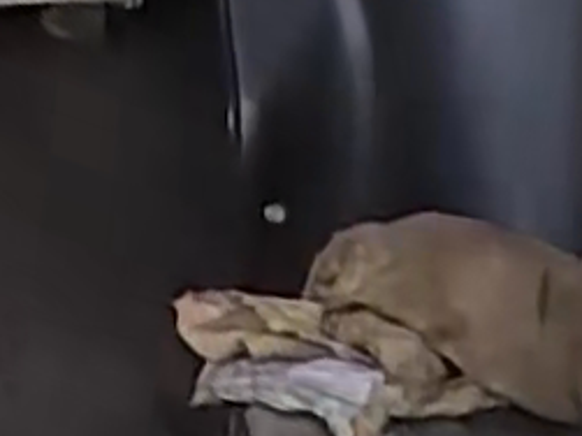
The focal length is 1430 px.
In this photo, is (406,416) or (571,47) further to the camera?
(571,47)

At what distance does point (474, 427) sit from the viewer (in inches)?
26.65

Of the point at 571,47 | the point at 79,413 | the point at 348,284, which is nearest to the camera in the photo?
the point at 348,284

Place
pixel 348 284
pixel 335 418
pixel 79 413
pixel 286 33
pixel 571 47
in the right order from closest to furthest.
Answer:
pixel 335 418 → pixel 348 284 → pixel 286 33 → pixel 571 47 → pixel 79 413

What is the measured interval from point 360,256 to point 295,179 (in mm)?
297

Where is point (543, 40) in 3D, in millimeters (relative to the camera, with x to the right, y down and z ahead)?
(200, -141, 1159)

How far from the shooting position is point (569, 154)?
1.32 metres

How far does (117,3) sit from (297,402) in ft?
6.24

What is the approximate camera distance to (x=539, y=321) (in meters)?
0.67

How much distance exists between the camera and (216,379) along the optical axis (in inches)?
28.38

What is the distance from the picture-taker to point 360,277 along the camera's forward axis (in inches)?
28.11

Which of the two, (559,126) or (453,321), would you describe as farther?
(559,126)

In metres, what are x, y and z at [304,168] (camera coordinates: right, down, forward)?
(0.009, -0.035, 0.996)

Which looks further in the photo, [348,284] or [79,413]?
[79,413]

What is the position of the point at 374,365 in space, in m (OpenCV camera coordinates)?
(0.040, 0.070, 0.688)

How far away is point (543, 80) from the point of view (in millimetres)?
1221

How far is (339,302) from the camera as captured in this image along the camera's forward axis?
28.22 inches

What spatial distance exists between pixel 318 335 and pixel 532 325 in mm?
108

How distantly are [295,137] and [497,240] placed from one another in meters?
0.30

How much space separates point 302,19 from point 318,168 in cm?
14.5

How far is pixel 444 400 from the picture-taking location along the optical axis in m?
0.68

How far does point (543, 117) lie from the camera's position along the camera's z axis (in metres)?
1.28

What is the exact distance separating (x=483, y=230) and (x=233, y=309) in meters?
0.14
